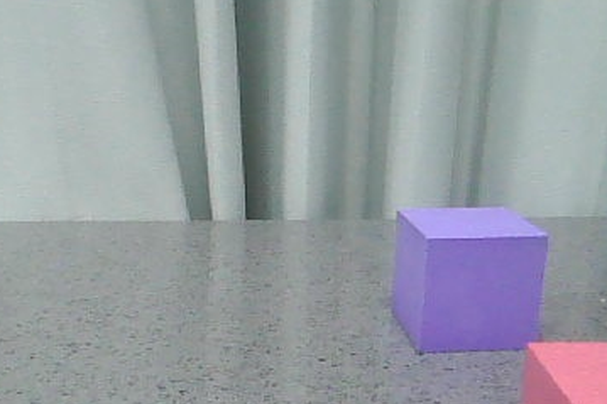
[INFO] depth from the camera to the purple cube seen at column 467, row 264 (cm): 39.8
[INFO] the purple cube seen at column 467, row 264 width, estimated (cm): 7.9
